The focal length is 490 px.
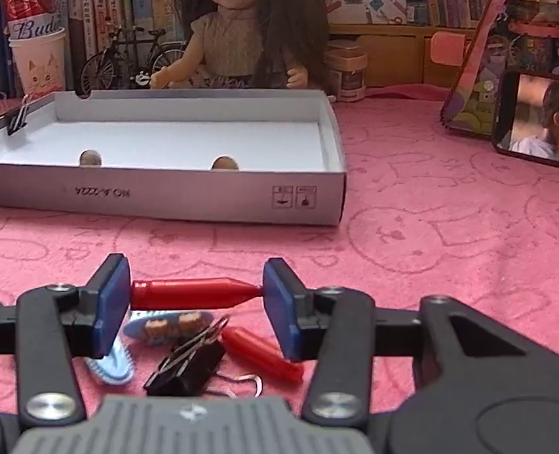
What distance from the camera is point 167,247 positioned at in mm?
280

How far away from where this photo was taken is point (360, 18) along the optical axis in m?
0.601

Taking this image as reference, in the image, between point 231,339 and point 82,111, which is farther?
point 82,111

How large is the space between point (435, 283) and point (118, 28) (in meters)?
0.570

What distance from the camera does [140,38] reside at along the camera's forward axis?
0.626 m

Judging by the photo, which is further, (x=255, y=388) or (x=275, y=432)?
(x=255, y=388)

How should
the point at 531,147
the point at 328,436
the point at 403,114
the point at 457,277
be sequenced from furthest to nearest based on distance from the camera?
1. the point at 403,114
2. the point at 531,147
3. the point at 457,277
4. the point at 328,436

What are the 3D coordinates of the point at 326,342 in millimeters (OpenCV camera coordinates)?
(8, 20, 82)

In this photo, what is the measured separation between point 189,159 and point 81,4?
377 millimetres

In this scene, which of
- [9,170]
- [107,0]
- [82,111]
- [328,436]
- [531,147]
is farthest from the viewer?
[107,0]

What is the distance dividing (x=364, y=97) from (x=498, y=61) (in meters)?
0.207

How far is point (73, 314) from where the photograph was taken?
9.3 cm

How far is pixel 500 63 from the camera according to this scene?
0.435m

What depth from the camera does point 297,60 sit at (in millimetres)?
522

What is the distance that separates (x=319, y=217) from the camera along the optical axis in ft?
0.994

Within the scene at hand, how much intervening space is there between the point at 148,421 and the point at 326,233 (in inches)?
9.85

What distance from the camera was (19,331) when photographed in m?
0.075

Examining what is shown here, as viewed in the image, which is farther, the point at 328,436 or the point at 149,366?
the point at 149,366

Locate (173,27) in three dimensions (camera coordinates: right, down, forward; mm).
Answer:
(-143, -275, 624)

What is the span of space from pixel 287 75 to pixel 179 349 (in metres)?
0.409

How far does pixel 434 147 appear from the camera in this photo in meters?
0.441

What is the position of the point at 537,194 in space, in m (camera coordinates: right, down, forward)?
(0.205, -0.018, 0.348)

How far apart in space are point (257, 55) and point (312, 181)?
0.975 feet
